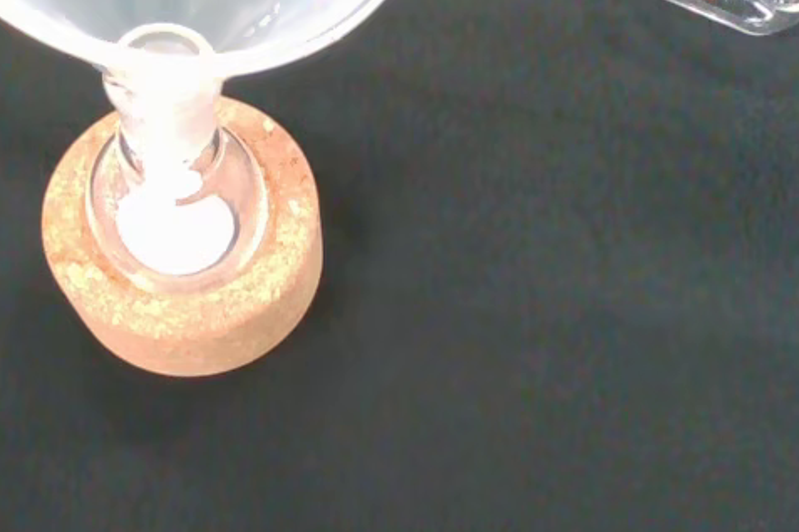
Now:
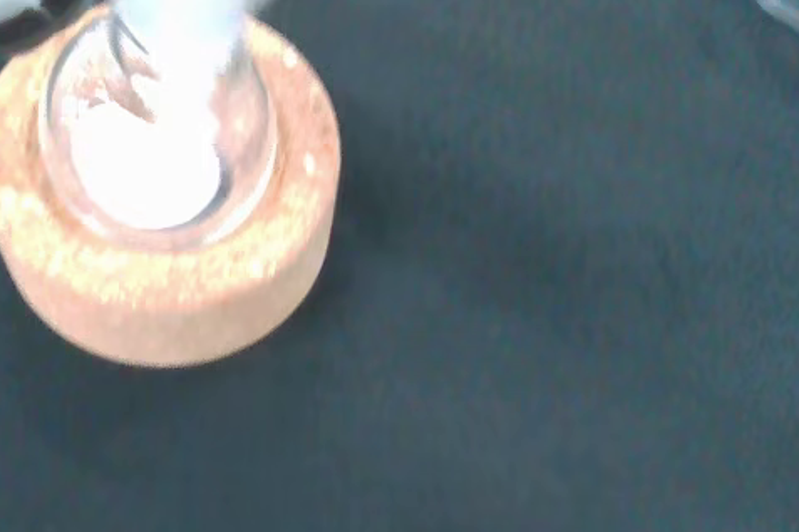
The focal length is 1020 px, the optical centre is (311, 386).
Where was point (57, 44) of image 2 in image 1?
[91, 150]
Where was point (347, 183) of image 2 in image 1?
[331, 207]
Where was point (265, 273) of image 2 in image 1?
[272, 297]
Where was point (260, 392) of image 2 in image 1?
[286, 384]
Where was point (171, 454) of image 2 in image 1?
[226, 441]
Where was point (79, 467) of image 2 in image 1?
[159, 461]
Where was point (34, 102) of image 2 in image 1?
[81, 196]
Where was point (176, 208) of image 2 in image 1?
[199, 258]
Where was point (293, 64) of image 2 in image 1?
[271, 128]
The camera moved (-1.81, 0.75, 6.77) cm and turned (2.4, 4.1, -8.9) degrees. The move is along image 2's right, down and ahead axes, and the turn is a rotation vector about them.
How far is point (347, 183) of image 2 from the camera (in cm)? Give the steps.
Match in image 1: (331, 207)
Lens distortion: small
With the camera's turn undone = (331, 207) rotated by (-2.4, -4.1, 8.9) degrees = (282, 250)
Disparity in y = 250 − 183 = 67 px
Pixels from centre = 250 − 386 = -136 px
Depth = (focal length × move down − pixels from centre × move ahead) ÷ disparity = (1020 × 0.75 − (-136) × 6.77) ÷ 67 = (765 − (-920.72)) ÷ 67 = 1685.72 ÷ 67 = 25.2 cm
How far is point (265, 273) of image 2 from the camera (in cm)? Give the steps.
Match in image 1: (272, 297)
Lens distortion: small
With the camera's turn undone = (272, 297) rotated by (-2.4, -4.1, 8.9) degrees = (210, 329)
Disparity in y = 329 − 273 = 56 px
Pixels from centre = 329 − 386 = -57 px
Depth = (focal length × move down − pixels from centre × move ahead) ÷ disparity = (1020 × 0.75 − (-57) × 6.77) ÷ 56 = (765 − (-385.89)) ÷ 56 = 1150.89 ÷ 56 = 20.6 cm
